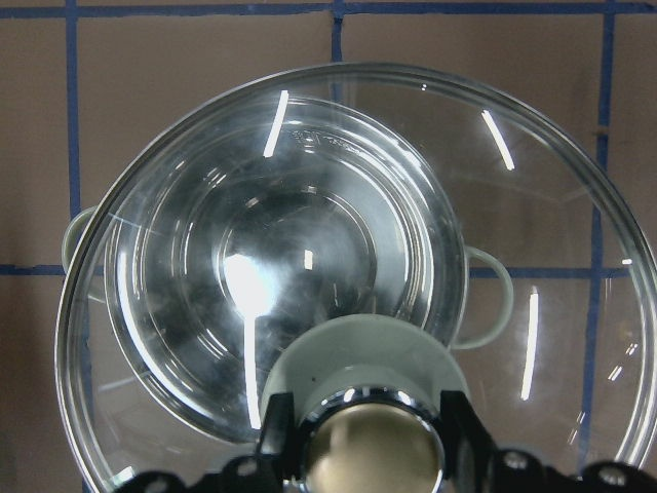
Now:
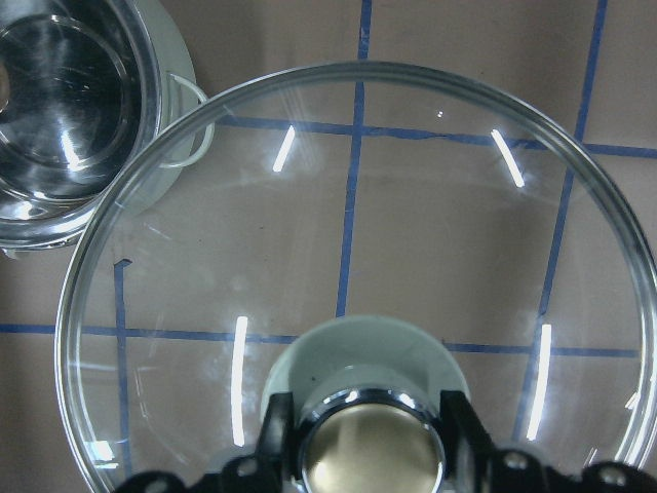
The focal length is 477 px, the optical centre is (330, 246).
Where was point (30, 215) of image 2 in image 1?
hidden
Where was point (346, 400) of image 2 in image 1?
moved
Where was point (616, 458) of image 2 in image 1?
moved
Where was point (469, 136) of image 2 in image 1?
out of view
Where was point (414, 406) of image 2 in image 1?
moved
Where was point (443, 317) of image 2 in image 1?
out of view
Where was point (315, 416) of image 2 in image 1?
moved
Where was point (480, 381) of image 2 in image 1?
out of view
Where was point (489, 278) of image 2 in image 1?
out of view
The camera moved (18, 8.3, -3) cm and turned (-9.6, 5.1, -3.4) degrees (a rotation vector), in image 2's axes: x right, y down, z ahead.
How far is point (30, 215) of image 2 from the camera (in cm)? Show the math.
Same point in image 1: hidden, so can't triangulate
Depth ~ 39.9 cm
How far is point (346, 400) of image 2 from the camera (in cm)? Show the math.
Same point in image 1: it moved, so can't triangulate
Depth ~ 13.5 cm
